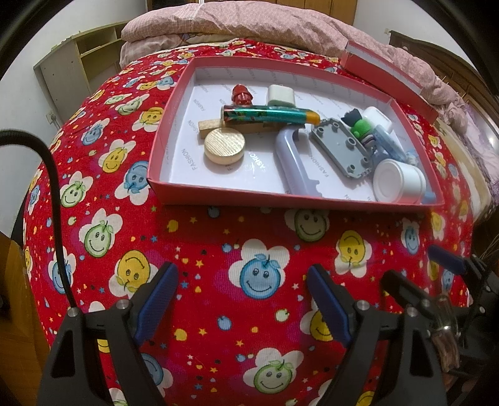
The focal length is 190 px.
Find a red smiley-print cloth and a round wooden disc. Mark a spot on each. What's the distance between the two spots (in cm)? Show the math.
Red smiley-print cloth: pixel (241, 334), depth ≈ 10.2 cm
Round wooden disc: pixel (224, 144), depth ≈ 13.3 cm
Difference in the image plane ≈ 12.6 cm
Depth difference = 13.3 - 10.2 = 3.1 cm
Total distance = sqrt(difference in the image plane^2 + depth difference^2) = sqrt(12.6^2 + 3.1^2) = 13.0 cm
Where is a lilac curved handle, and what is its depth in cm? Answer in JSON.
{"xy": [300, 184], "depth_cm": 12.2}
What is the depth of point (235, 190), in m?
0.10
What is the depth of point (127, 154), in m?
0.14
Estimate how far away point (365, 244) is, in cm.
12.8
